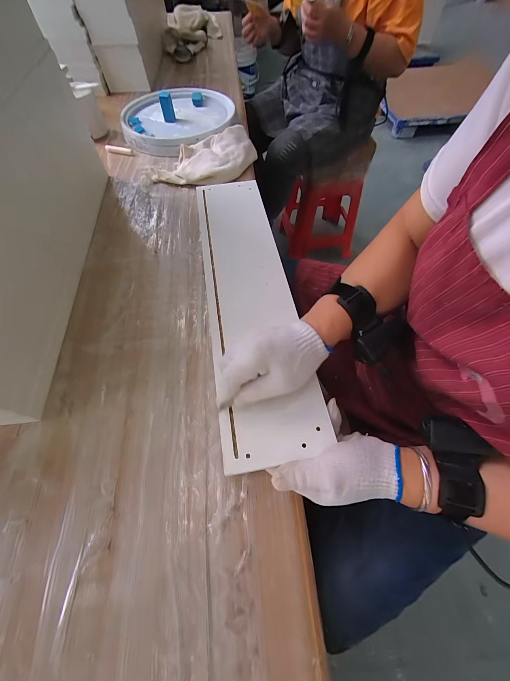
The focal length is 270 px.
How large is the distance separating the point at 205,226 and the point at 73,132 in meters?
0.372

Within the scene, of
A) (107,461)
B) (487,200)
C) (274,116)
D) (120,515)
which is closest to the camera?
(487,200)

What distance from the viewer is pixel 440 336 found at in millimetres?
259

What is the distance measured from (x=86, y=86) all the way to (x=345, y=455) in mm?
1016

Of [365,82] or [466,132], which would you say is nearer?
[466,132]

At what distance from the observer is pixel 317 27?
0.760m

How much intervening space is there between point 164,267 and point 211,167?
29.1 cm

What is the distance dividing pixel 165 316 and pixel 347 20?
1.056 meters

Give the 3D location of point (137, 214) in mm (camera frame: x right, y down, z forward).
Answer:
(-248, -264, 568)

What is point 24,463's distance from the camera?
1.072 feet

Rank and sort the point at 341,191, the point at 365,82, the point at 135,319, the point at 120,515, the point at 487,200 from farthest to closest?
the point at 341,191 > the point at 365,82 > the point at 135,319 > the point at 120,515 > the point at 487,200

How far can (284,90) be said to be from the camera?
107.7 cm

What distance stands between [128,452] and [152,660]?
0.616ft

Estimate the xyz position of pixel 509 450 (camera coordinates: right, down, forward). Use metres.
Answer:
(0.222, 0.096, 0.235)

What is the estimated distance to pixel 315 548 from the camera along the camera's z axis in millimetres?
321

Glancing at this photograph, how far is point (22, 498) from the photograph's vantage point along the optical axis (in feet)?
1.015

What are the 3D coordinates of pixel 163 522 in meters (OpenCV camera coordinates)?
(-0.100, 0.199, 0.296)

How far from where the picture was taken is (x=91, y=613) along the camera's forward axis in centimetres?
26.2

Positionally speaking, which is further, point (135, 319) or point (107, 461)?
point (135, 319)

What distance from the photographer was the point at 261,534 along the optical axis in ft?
0.944

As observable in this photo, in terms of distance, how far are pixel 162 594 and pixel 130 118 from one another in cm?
101.8

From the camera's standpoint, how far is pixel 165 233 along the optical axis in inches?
21.08

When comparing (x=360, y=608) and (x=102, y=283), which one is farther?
(x=102, y=283)
